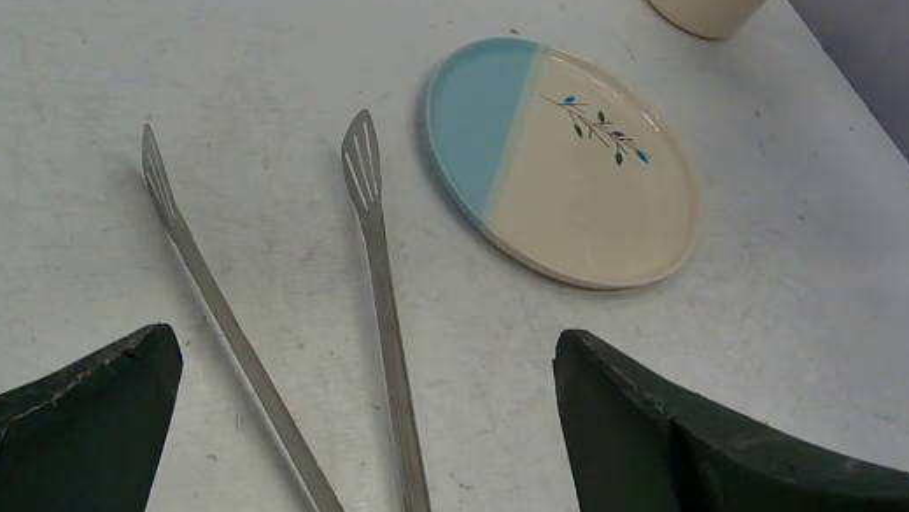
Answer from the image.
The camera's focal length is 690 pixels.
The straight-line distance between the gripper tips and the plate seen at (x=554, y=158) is 34.6 centimeters.
